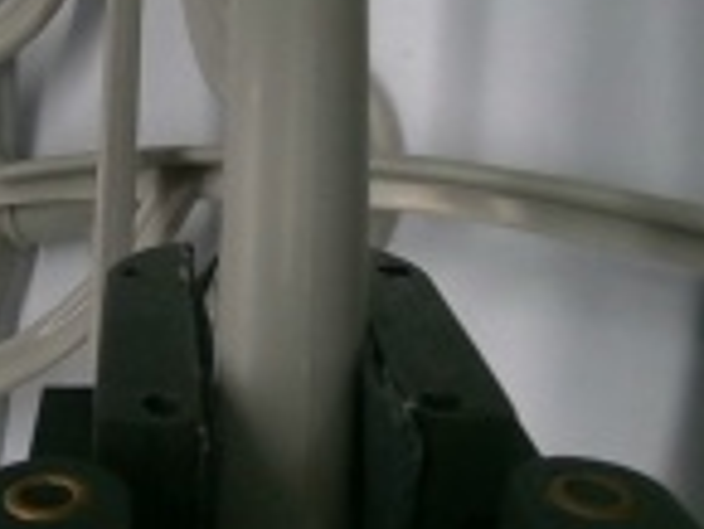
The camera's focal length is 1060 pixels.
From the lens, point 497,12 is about 197 millimeters away.
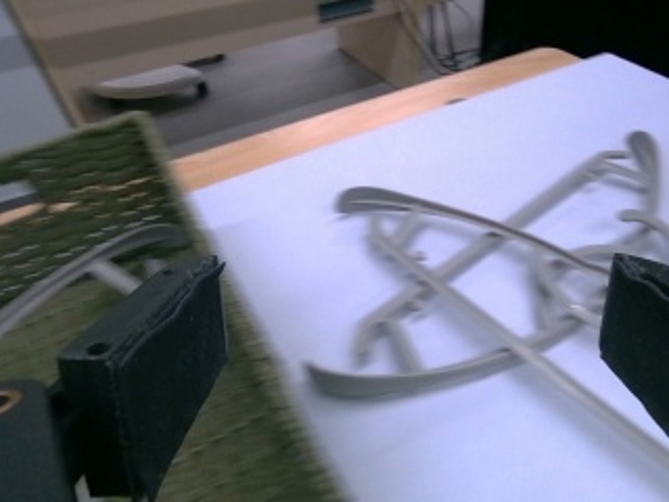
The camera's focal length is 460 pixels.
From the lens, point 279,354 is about 314 millimeters away.
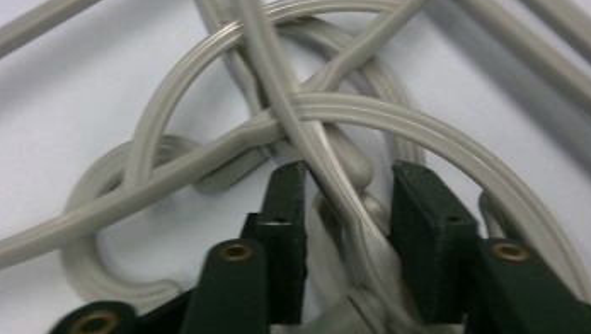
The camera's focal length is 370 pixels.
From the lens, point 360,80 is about 146 millimeters away.
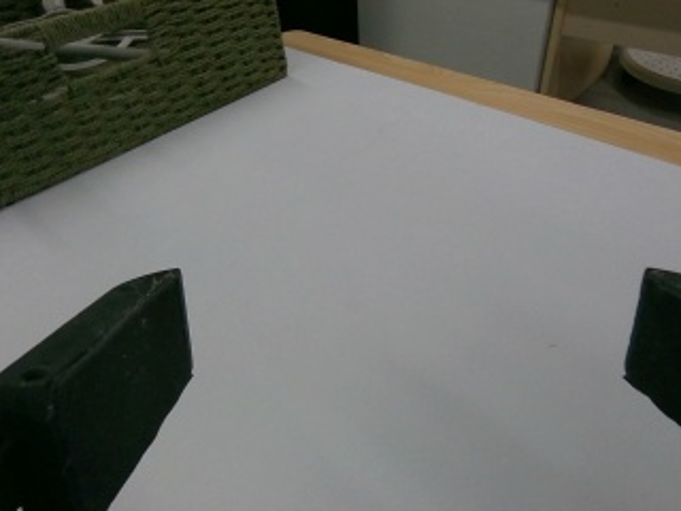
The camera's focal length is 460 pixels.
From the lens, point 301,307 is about 287 millimeters away.
